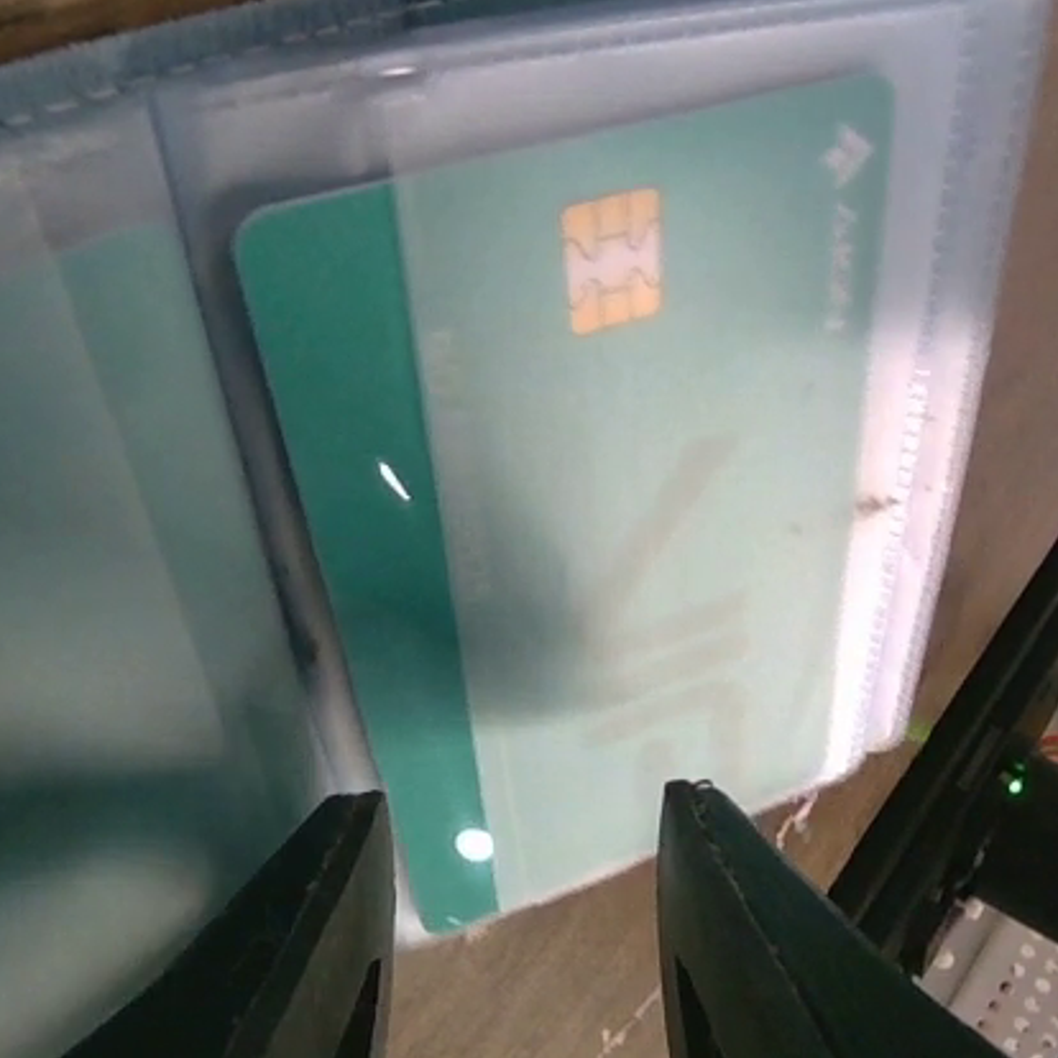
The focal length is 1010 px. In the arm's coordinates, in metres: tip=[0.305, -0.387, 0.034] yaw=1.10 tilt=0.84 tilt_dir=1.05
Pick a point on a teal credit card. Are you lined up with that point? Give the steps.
Teal credit card: pixel (571, 361)
Spot straight below the gripper: (454, 798)
Offset right in the image ≈ 0.010 m
Offset up in the image ≈ 0.045 m
Image right, in the arm's axes = (cos(yaw), sin(yaw)) = (cos(1.10), sin(1.10)) = (0.454, 0.891)
Image up, in the arm's axes = (-sin(yaw), cos(yaw)) = (-0.891, 0.454)
Move = offset right × image right + offset up × image up = 0.010 × (0.454, 0.891) + 0.045 × (-0.891, 0.454) = (-0.036, 0.029) m
Goal = tip + move = (0.305, -0.387) + (-0.036, 0.029) = (0.269, -0.358) m
Distance to move = √((-0.036)² + 0.029²) = 0.046 m
Lined up (within 0.02 m)? 0.046 ≥ 0.02, so no
